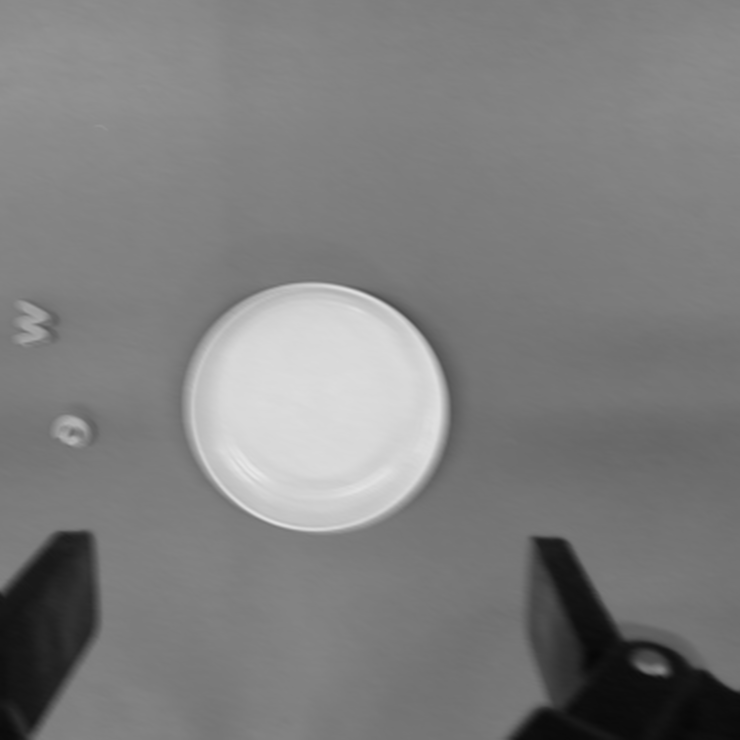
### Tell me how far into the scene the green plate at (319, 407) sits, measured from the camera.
roughly 58.3 centimetres

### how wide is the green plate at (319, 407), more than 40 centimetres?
no

